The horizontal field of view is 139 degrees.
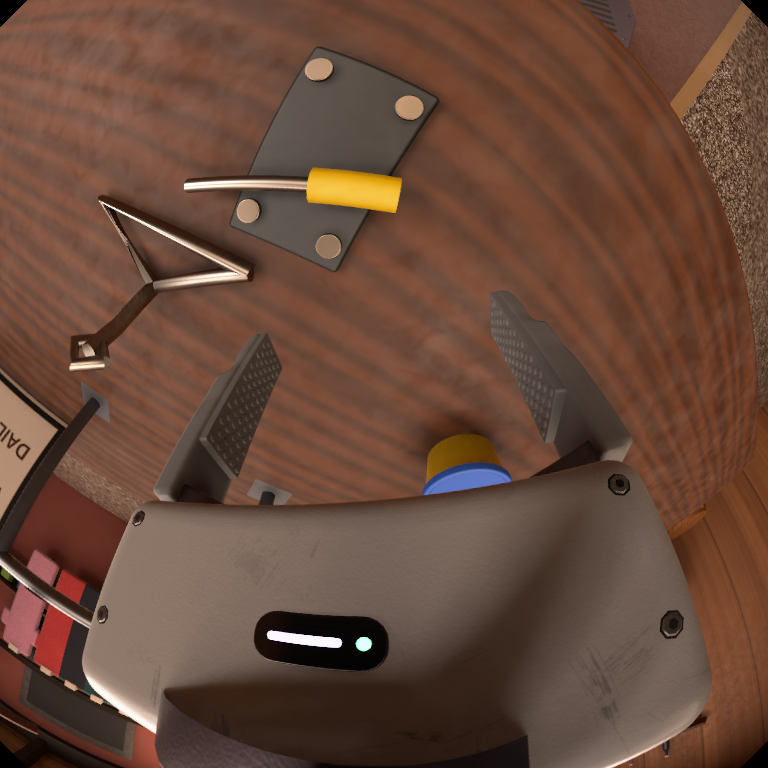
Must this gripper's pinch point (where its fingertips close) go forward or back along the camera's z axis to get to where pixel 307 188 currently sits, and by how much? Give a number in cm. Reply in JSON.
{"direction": "forward", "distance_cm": 2.9}

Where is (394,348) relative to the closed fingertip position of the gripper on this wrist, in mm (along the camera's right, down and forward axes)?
(12, -8, 142)

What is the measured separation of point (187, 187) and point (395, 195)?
155 millimetres

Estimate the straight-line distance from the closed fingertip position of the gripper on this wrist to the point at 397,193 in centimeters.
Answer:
10.3

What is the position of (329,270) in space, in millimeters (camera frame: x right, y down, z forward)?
(-43, -89, 236)

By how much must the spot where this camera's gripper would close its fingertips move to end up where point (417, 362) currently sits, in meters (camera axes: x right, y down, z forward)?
(0.034, 0.004, 0.151)

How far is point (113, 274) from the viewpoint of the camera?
23.0 cm

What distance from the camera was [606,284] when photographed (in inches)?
9.28

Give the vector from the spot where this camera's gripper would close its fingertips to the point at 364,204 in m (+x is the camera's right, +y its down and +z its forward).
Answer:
(-0.010, -0.093, 0.040)

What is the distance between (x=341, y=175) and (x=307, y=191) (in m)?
0.02

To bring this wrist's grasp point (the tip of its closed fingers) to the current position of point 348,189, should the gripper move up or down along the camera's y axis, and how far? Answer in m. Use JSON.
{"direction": "up", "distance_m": 0.100}

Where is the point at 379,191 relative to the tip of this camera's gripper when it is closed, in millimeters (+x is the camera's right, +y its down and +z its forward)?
(0, -98, 31)

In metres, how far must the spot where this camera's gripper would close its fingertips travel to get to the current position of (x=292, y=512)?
0.11

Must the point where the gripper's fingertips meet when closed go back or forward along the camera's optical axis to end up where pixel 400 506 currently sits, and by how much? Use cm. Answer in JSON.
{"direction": "back", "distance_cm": 9.7}

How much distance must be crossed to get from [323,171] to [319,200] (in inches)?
0.81

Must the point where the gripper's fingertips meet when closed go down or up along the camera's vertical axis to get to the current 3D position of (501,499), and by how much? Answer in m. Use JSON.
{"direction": "down", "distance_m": 0.042}

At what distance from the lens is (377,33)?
123mm

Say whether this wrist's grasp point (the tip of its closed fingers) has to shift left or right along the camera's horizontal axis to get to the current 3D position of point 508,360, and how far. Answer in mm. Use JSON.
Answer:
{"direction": "right", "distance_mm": 52}

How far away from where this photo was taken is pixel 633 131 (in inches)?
5.66

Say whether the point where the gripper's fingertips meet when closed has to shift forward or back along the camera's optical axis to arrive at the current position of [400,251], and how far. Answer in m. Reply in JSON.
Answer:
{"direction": "forward", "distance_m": 0.088}
